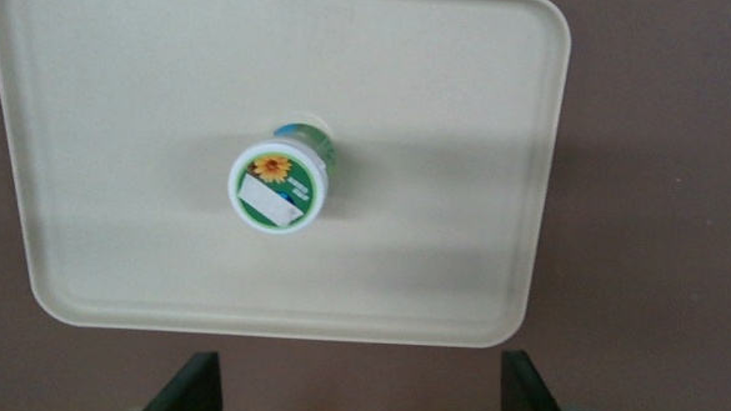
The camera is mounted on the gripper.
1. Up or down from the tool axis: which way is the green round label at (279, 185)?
up
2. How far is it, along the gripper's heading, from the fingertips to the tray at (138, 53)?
19.0 cm
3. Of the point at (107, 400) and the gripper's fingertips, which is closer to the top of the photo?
the gripper's fingertips
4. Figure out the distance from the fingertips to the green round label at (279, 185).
13.9 cm
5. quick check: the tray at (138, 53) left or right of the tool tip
left
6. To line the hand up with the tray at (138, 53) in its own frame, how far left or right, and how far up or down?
16.6 cm left, 12.4 cm up
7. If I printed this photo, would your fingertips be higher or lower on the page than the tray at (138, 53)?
lower
